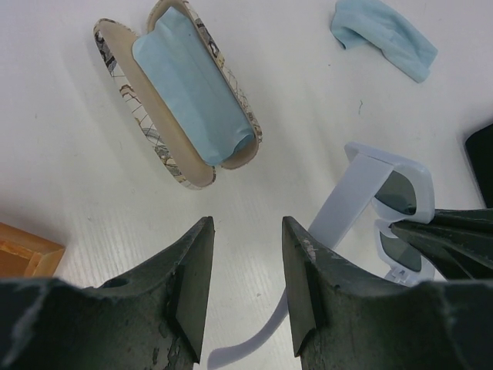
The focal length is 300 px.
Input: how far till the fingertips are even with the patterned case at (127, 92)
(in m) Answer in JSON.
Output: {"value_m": 0.122}
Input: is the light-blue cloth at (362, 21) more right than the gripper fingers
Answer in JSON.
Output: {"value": true}
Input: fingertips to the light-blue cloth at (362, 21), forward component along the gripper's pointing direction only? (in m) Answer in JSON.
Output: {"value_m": 0.270}
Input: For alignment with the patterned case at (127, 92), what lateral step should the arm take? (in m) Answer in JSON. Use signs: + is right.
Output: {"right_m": -0.092}
